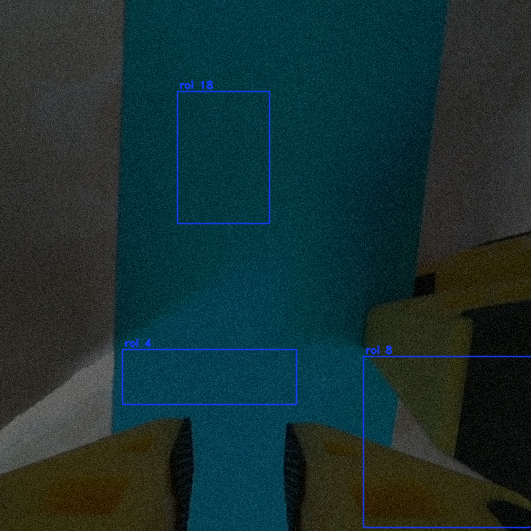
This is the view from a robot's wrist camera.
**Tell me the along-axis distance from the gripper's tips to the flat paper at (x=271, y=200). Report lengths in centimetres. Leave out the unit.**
5.6

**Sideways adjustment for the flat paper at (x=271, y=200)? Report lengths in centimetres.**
right by 0.8

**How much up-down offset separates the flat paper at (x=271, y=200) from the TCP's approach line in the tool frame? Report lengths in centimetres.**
up by 2.7

